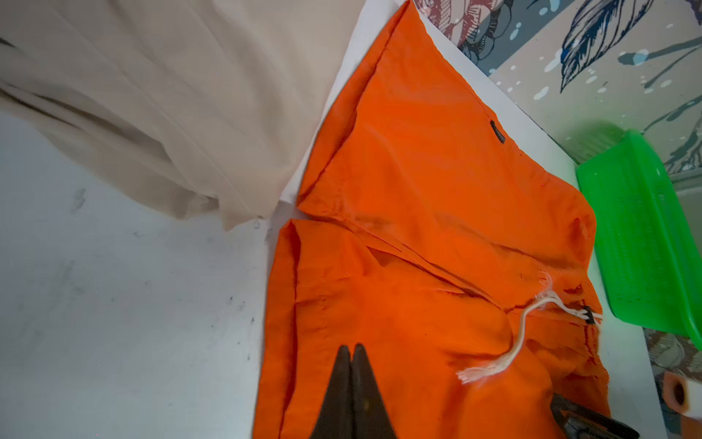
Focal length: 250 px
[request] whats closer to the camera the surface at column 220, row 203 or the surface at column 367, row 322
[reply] the surface at column 220, row 203
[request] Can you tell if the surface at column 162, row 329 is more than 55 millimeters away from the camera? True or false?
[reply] true
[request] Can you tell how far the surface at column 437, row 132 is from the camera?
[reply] roughly 303 millimeters
